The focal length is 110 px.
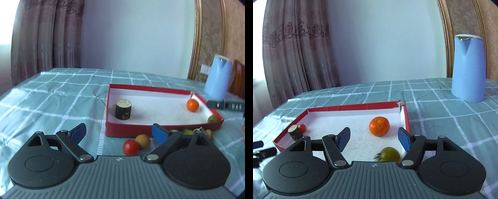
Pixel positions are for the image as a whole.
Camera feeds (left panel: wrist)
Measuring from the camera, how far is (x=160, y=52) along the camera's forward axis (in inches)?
42.18

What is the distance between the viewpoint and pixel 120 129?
0.625ft

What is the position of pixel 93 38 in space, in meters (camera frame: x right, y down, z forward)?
(-0.299, -0.667, 1.164)

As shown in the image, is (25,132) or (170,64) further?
(170,64)

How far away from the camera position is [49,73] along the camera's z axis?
0.514m

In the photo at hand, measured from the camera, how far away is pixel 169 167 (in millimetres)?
48

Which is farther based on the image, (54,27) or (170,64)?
(170,64)

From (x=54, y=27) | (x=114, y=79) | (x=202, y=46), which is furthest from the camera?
(x=202, y=46)

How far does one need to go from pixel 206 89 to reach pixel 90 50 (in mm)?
1213

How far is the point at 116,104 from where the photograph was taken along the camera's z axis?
0.793 feet

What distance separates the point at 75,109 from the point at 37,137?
19.4 centimetres

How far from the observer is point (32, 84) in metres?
0.374

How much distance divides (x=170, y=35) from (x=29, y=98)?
124.2cm

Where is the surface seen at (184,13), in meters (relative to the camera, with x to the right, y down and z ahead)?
(0.690, -0.881, 0.812)

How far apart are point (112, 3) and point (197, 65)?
1.120 metres

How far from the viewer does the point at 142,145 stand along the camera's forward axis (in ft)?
0.566

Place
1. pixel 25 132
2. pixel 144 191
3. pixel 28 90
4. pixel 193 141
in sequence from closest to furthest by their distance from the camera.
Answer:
pixel 144 191, pixel 193 141, pixel 25 132, pixel 28 90

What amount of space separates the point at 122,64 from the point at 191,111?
3.344 ft

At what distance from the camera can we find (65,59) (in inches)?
43.18

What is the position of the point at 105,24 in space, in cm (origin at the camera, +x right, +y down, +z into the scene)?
(-14.9, -79.9, 106.8)

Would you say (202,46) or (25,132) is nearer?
(25,132)

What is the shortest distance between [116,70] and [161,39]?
2.315ft

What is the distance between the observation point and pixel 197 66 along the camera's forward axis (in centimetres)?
91.8
